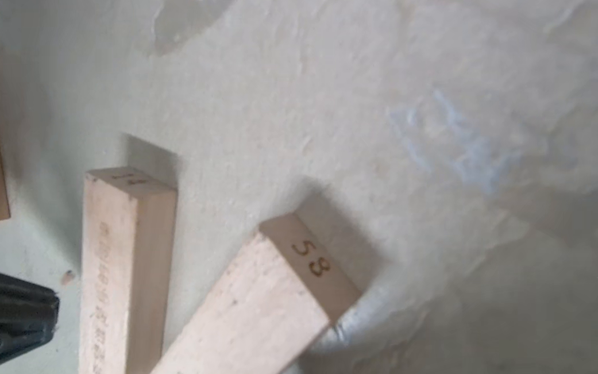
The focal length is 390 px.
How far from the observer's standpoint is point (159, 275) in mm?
116

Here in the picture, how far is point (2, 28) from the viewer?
0.159 m

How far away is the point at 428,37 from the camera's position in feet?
0.240

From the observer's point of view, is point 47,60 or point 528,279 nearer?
point 528,279

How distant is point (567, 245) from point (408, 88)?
3.7 cm

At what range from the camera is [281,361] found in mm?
82

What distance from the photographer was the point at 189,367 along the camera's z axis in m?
0.098

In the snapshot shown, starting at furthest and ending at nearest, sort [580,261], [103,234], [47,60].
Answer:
[47,60]
[103,234]
[580,261]

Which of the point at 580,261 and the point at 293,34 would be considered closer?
the point at 580,261

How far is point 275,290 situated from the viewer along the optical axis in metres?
0.081

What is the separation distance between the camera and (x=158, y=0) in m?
0.109

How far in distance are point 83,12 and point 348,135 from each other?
103mm

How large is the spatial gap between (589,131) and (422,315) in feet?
0.138

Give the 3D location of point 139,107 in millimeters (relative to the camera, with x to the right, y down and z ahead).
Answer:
(-49, -23, 119)

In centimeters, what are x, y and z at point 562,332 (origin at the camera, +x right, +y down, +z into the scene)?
(4.5, 2.4, 6.7)

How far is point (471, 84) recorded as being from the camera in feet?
0.230

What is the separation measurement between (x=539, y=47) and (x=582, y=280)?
36 mm
